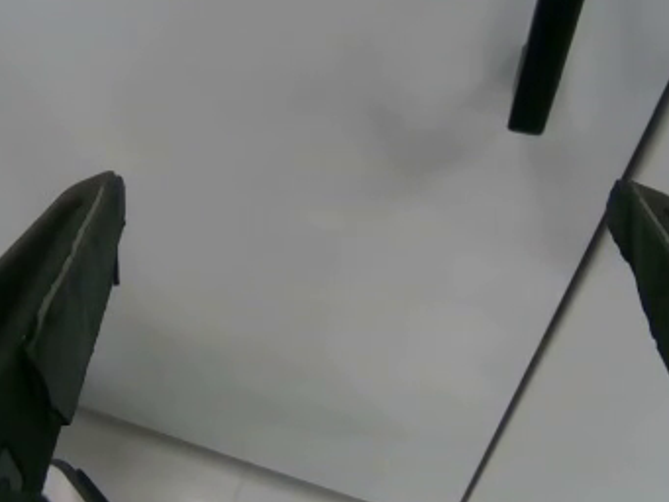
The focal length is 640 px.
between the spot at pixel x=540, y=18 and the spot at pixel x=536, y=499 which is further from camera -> spot at pixel x=536, y=499
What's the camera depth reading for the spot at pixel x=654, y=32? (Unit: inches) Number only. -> 7.4
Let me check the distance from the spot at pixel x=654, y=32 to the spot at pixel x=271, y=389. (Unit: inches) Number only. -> 14.1
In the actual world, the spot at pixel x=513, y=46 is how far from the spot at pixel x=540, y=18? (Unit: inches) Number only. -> 1.3
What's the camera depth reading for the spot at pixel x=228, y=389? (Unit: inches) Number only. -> 19.6
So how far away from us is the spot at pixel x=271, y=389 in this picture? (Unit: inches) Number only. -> 18.6
